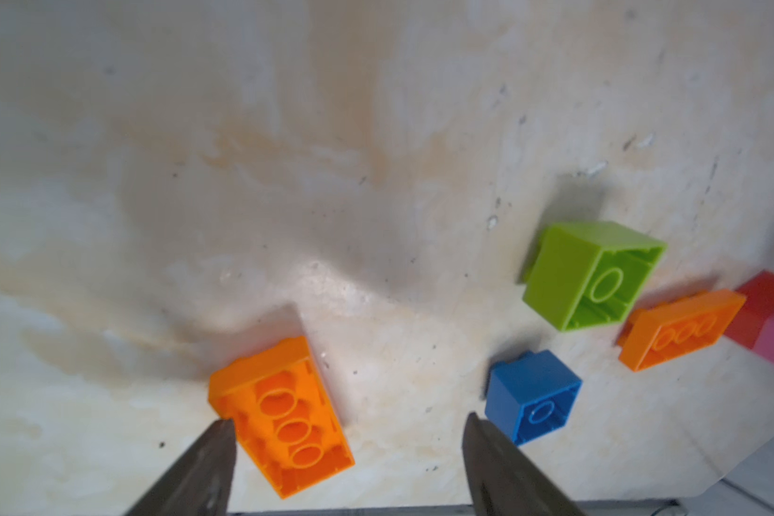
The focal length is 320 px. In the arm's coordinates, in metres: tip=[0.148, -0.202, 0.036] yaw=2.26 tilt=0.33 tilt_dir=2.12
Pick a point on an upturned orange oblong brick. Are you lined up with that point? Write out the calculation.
Upturned orange oblong brick: at (280, 416)
Going straight down, the gripper lands at: (328, 387)
Gap right in the image ≈ -0.018 m
Gap up in the image ≈ -0.002 m
Image right, in the arm's axes = (cos(yaw), sin(yaw)) = (cos(2.26), sin(2.26)) = (-0.636, 0.772)
Image up, in the arm's axes = (-sin(yaw), cos(yaw)) = (-0.772, -0.636)
Move = gap right × image right + gap up × image up = -0.018 × (-0.636, 0.772) + (-0.002) × (-0.772, -0.636) = (0.013, -0.013) m
Target = tip + move = (0.148, -0.202) + (0.013, -0.013) = (0.161, -0.215) m
Distance to move = √(0.013² + (-0.013)²) = 0.018 m
Lined up (within 0.02 m)? 0.018 < 0.02, so yes
